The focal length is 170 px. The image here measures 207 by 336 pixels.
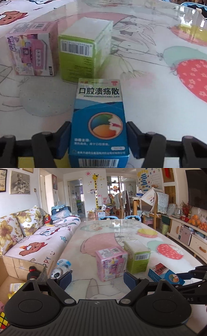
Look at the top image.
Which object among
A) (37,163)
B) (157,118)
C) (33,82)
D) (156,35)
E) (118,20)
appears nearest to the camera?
(37,163)

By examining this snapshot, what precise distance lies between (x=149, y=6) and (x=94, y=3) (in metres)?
0.210

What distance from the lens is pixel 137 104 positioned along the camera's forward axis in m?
0.194

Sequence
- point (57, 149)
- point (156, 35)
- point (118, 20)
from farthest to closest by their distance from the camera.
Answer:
point (118, 20), point (156, 35), point (57, 149)

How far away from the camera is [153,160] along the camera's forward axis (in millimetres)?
66

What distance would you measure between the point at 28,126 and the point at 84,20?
0.149 metres

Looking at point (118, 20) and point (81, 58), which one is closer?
point (81, 58)

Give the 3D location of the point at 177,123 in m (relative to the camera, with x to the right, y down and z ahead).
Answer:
(0.080, 0.043, 0.172)

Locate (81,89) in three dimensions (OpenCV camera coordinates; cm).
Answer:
(-2.0, 0.4, 15.2)

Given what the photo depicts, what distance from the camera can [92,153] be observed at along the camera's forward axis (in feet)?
0.342

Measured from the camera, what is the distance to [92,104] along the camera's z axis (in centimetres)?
13.7

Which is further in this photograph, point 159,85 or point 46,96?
point 159,85

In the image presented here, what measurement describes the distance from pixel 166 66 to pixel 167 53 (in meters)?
0.049

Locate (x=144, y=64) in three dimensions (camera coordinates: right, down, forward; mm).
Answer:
(63, -30, 261)

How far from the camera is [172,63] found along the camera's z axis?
0.892 feet

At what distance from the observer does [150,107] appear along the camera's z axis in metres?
0.190

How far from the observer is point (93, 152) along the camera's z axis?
0.105m

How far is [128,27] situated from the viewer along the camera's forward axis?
388mm

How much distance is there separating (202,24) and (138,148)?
0.570 metres

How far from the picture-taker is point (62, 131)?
0.105 metres

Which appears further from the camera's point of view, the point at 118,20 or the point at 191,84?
the point at 118,20

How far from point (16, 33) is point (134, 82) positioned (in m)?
0.164

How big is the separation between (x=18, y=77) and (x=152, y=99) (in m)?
0.183
